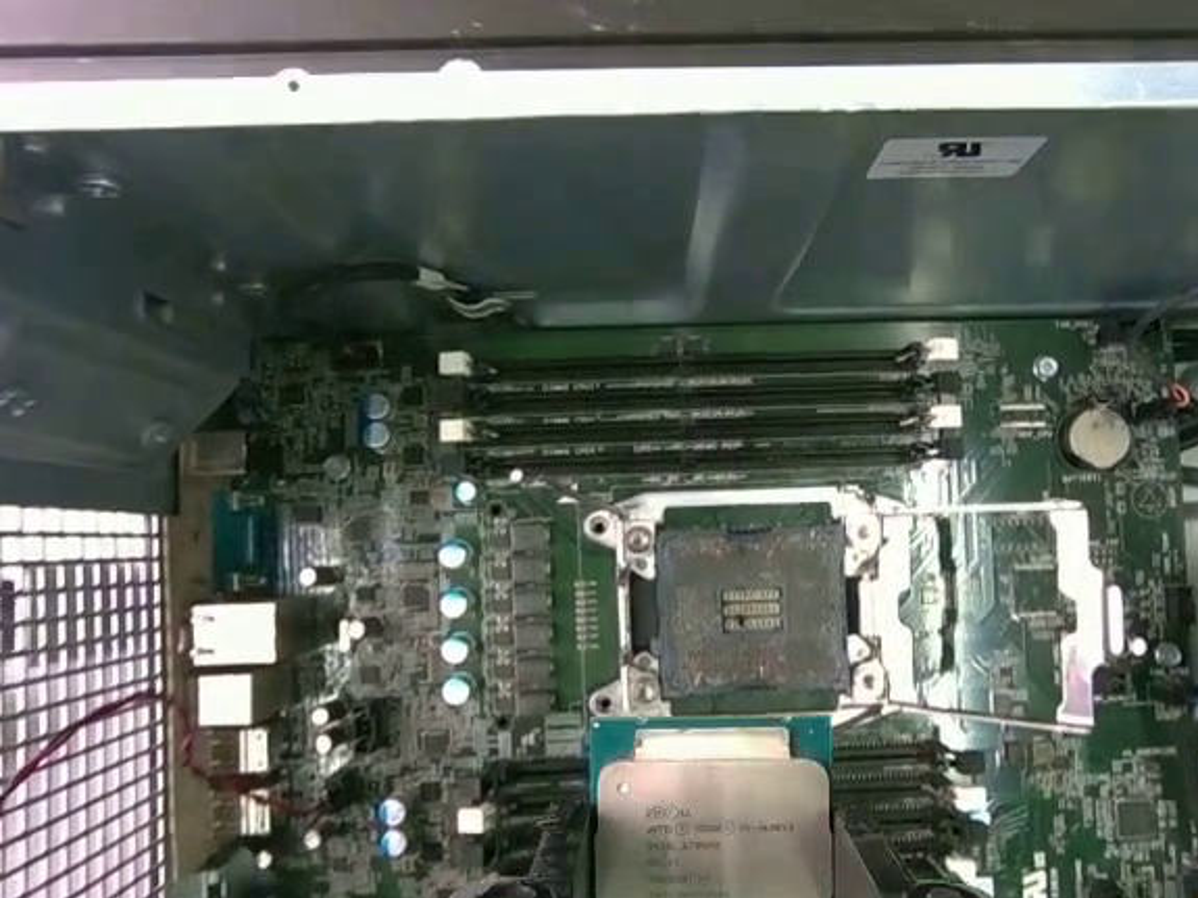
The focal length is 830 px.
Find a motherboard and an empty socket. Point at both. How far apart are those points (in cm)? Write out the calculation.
Motherboard: at (1126, 792), depth ~ 26.3 cm
Empty socket: at (749, 605), depth ~ 25.9 cm
Gap in the image plane ~ 13.6 cm
Depth gap = 26.3 - 25.9 = 0.4 cm
Distance = sqrt(gap in the image plane**2 + depth gap**2) = sqrt(13.6**2 + 0.4**2) = 13.6 cm
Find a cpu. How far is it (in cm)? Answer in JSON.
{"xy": [709, 836], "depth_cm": 15.0}
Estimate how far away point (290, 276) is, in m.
0.206
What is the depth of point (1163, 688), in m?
0.261
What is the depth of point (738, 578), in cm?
25.9
